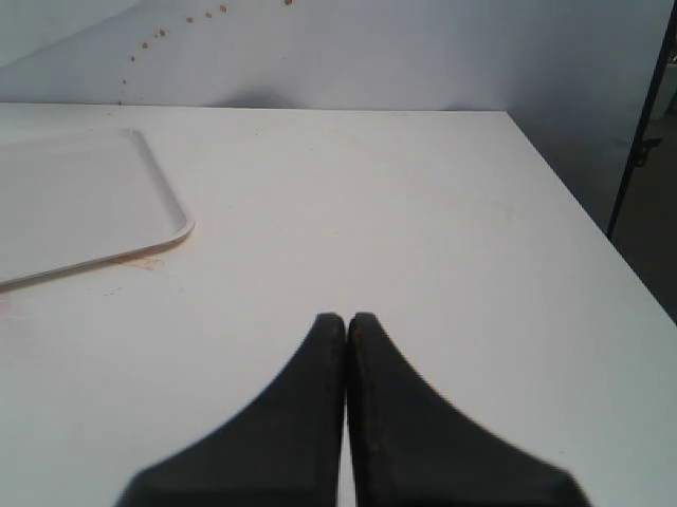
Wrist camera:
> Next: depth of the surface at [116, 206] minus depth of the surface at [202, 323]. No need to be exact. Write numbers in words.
one hundred twenty-four millimetres
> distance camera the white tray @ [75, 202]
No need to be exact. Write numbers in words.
five hundred millimetres
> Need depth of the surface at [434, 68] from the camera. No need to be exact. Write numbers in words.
seven hundred eleven millimetres
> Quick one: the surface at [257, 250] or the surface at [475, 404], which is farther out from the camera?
the surface at [257, 250]
